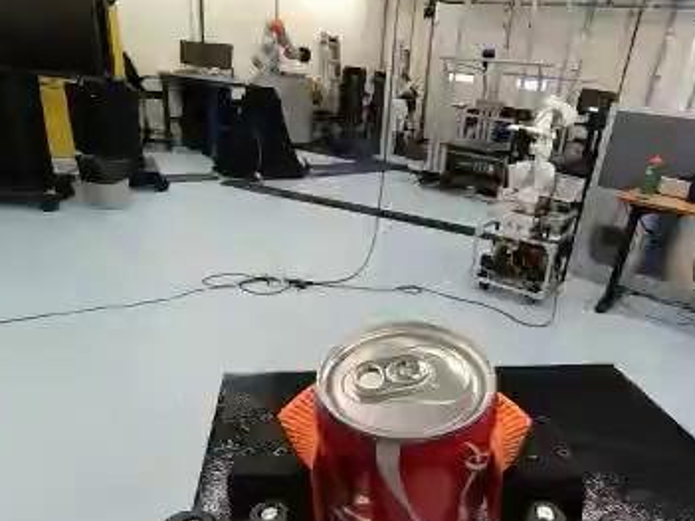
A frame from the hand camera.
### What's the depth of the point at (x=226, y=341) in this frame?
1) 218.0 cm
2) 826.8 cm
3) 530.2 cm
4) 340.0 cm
1

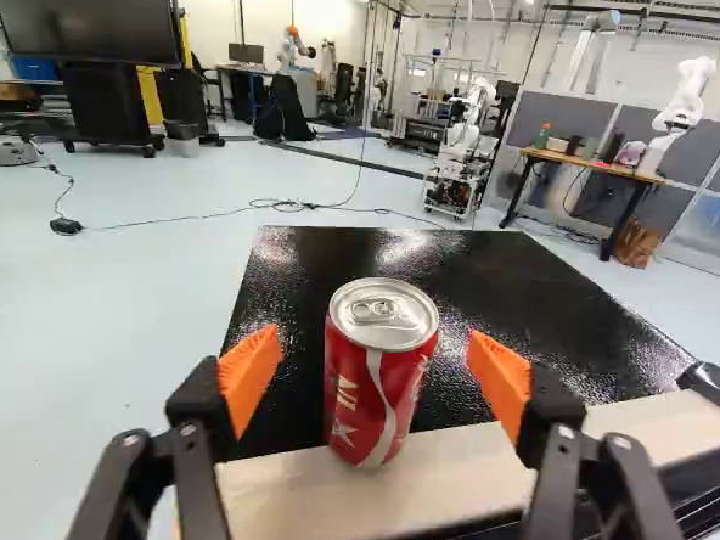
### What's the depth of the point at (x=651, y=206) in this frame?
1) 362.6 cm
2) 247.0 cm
2

